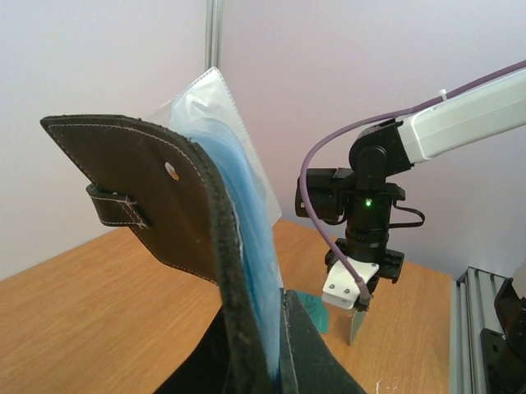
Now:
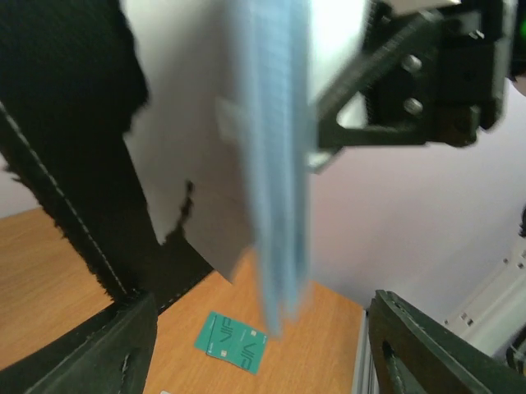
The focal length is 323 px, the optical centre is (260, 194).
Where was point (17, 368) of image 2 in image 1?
on the gripper
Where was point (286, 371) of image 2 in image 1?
[375, 338]
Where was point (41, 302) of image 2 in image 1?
[148, 292]
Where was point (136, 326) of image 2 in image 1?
on the gripper
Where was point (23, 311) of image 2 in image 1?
[136, 299]
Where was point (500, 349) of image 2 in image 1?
out of view
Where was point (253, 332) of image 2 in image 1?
hidden
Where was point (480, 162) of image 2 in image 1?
out of view
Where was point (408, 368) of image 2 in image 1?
on the gripper
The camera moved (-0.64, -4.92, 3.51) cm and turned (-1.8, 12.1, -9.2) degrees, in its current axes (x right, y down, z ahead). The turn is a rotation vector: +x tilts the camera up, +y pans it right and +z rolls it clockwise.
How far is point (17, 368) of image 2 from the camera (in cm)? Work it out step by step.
In image 1: it moves with the camera, so can't triangulate
Estimated depth ≈ 5.6 cm
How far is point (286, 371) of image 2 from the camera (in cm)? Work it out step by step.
In image 1: (375, 338)
Lens distortion: small
With the camera's turn undone = (375, 338) rotated by (1.8, -12.1, 9.2) degrees = (280, 330)
Disparity in y = 330 − 371 = -41 px
Pixels from centre = 330 − 194 = 136 px
Depth = (focal length × move down − pixels from centre × move ahead) ÷ disparity = (323 × (-4.92) − 136 × 3.51) ÷ (-41) = (-1589.16 − 477.36) ÷ (-41) = -2066.52 ÷ (-41) = 50.4 cm
